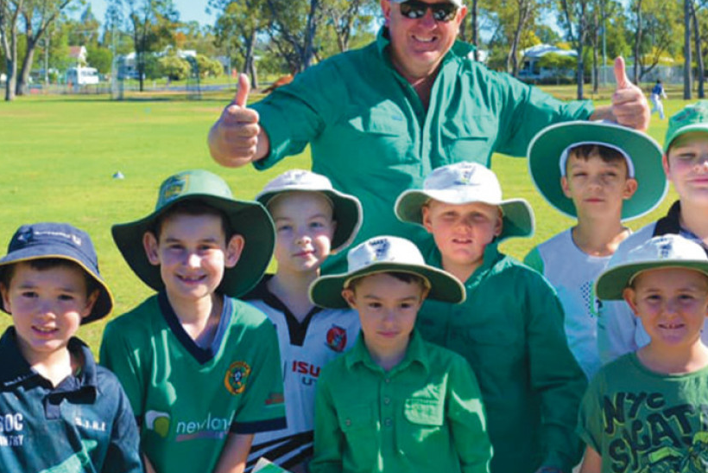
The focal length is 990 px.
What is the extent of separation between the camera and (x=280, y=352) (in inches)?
143

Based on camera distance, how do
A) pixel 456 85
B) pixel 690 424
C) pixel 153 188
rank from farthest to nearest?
pixel 153 188 → pixel 456 85 → pixel 690 424

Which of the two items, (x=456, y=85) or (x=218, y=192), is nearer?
(x=218, y=192)

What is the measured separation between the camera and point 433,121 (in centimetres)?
415

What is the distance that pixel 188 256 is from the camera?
3.30 meters

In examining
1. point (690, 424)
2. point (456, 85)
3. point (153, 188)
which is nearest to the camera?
point (690, 424)

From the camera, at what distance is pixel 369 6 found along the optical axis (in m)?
71.2

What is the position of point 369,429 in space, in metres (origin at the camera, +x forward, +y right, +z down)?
(3.26, 0.05, 0.63)

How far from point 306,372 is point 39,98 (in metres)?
76.1

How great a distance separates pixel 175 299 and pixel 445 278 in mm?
922

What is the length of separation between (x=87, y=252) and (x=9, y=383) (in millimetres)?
465

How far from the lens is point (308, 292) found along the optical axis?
368 centimetres

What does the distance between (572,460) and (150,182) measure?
15071 millimetres

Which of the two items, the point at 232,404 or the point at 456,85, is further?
the point at 456,85

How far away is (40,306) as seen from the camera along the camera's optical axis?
2.96 metres

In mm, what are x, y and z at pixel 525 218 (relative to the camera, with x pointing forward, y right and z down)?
(3747, 652, -69)

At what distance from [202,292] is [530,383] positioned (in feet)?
4.13

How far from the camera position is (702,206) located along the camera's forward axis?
11.3ft

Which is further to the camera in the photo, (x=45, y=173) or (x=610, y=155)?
(x=45, y=173)

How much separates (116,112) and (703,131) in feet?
153

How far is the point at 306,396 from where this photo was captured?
3.69m

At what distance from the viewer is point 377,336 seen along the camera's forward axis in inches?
131

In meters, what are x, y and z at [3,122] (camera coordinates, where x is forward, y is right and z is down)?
(39.19, -13.89, -4.52)
